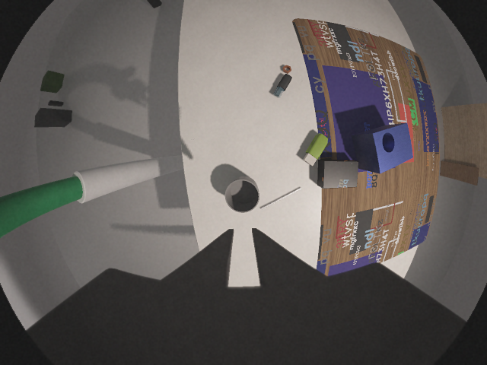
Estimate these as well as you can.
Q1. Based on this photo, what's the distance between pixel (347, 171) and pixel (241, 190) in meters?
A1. About 0.174 meters

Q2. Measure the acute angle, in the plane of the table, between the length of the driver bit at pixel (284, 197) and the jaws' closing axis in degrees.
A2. About 28°

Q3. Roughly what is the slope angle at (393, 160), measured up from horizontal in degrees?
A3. About 0°

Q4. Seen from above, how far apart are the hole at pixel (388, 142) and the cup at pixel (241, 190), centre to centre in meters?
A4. About 0.240 meters

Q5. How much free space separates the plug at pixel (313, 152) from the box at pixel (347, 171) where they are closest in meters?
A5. About 0.005 meters

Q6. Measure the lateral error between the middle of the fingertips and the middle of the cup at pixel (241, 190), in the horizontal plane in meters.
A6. About 0.010 meters

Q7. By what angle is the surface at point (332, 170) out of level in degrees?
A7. About 0°

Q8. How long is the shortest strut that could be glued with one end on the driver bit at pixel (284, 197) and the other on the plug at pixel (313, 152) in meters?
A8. About 0.040 meters

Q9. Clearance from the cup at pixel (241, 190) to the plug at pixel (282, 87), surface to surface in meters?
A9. About 0.136 meters

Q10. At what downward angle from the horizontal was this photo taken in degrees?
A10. About 78°

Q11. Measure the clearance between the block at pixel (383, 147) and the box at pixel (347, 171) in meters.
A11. About 0.014 meters

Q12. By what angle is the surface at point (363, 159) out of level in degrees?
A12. About 90°

